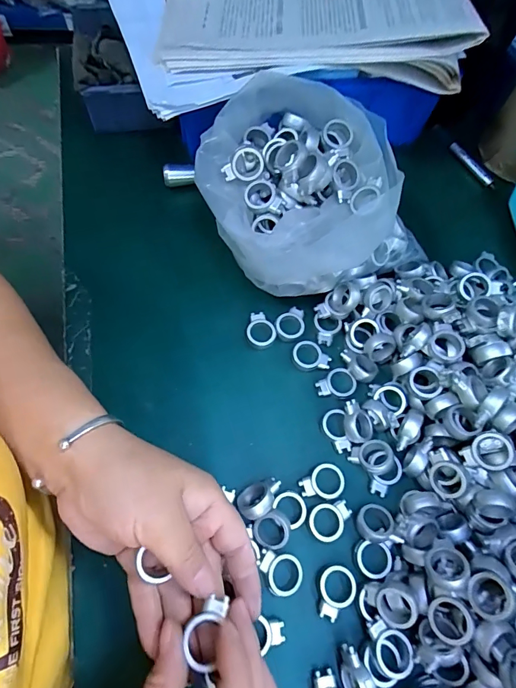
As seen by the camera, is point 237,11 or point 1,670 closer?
point 1,670

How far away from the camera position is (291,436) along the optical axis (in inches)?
12.76

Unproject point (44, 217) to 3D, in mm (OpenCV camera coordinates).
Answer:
(-734, -435, 1365)

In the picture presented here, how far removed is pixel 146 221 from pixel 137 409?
0.20 metres

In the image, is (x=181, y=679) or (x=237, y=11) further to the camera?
(x=237, y=11)

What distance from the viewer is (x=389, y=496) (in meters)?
0.31

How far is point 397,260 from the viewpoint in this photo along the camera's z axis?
376 millimetres

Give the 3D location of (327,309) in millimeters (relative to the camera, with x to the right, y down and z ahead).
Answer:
(62, -31, 353)

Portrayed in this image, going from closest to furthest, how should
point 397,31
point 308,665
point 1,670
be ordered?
point 1,670
point 308,665
point 397,31

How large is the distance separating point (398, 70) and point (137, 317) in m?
0.32

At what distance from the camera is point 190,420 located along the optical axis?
1.074 ft

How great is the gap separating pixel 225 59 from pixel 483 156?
30.9 centimetres

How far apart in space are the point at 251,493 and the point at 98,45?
17.84 inches

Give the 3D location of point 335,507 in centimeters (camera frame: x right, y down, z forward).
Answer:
(5.8, 12.2, 29.7)

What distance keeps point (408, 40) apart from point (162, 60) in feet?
0.69

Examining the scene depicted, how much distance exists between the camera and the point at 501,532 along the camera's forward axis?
270 millimetres

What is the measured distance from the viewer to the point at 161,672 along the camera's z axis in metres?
0.20

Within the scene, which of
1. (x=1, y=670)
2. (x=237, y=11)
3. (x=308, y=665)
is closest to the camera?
(x=1, y=670)

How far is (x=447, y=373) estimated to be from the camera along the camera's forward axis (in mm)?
303

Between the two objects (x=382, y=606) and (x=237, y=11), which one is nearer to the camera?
(x=382, y=606)

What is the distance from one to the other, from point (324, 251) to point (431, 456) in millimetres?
173

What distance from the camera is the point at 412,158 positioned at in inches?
17.73

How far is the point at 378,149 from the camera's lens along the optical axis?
308mm
